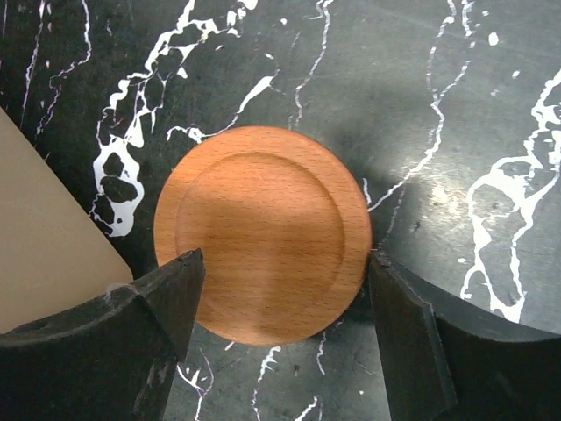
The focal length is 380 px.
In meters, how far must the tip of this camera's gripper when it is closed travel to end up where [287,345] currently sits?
0.042

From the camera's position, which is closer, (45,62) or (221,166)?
(221,166)

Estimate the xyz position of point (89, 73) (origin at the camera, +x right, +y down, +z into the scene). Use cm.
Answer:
(-8.2, -5.9, 16.8)

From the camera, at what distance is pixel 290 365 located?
0.165 meters

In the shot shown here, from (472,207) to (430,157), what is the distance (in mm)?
25

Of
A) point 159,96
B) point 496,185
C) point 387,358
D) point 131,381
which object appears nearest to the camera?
point 131,381

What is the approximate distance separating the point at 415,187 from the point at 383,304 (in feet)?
0.168

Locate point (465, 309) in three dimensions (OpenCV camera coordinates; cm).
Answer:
(4.3, 2.3, 8.5)

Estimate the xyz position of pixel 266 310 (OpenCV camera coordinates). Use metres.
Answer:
(-0.006, 0.040, 0.153)

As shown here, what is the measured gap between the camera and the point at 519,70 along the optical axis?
13.4cm

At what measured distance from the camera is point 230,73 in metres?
0.155

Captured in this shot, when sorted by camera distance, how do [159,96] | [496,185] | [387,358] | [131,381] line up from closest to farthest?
[131,381]
[387,358]
[496,185]
[159,96]

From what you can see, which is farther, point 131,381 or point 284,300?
point 284,300

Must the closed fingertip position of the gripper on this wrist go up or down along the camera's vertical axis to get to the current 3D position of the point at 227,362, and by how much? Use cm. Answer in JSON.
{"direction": "down", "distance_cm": 4.9}

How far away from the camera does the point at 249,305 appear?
0.154m

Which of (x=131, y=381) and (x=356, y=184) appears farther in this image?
(x=356, y=184)

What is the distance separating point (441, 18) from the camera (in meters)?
0.137

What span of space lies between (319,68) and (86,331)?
0.120 metres

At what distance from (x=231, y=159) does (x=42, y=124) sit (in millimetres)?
94

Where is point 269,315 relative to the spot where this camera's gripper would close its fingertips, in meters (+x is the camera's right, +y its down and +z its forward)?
(-0.005, 0.023, 0.003)

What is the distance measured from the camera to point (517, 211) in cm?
14.0

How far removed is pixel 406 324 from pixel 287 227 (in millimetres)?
65

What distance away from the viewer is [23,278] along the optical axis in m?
0.117

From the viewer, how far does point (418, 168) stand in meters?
0.145

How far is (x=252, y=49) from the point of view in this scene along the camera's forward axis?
152mm

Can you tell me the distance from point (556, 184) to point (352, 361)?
0.107 meters

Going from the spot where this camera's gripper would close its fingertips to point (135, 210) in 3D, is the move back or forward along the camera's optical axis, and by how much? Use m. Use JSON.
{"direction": "forward", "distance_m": 0.022}
